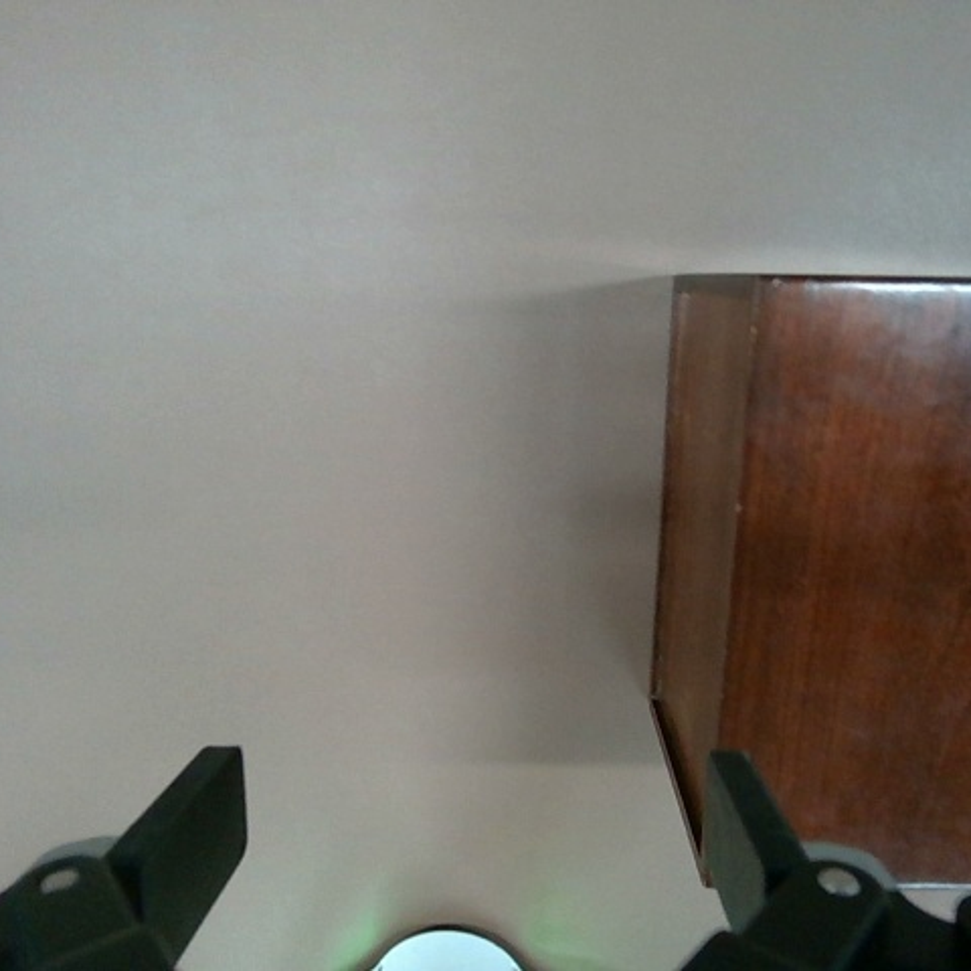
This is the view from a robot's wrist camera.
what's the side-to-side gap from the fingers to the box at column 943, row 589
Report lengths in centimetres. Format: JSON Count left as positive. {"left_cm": -22.8}
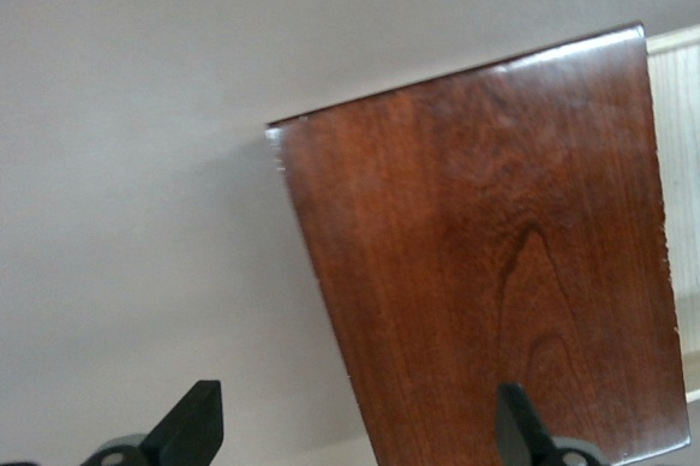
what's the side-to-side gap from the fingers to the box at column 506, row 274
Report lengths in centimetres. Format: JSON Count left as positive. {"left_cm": -9.6}
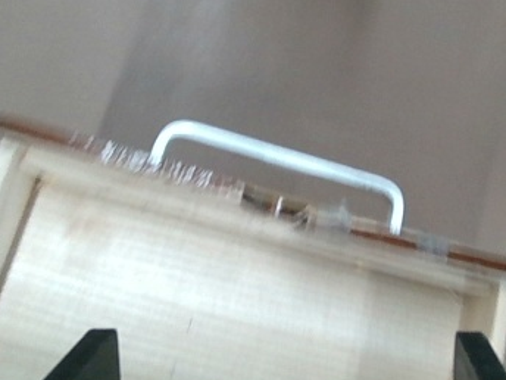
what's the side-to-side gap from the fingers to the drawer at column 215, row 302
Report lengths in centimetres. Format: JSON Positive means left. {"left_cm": 5.9}
